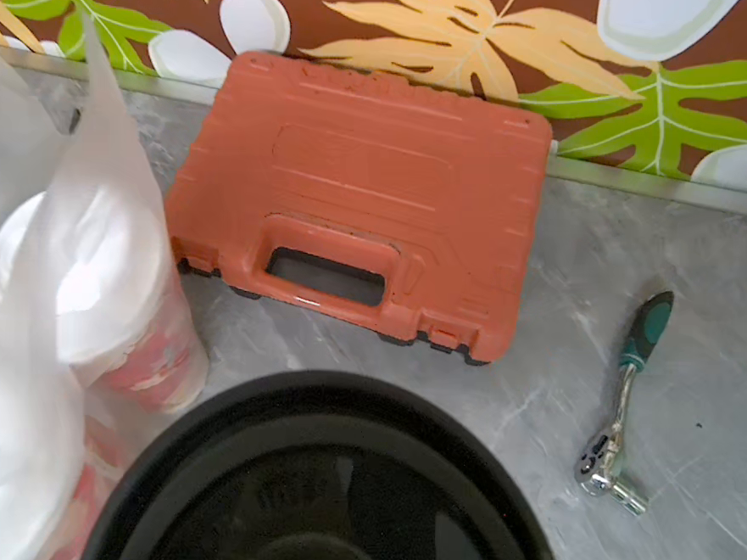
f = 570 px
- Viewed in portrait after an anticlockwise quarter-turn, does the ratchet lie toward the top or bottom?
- top
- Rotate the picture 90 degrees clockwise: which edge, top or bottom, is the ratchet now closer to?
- bottom
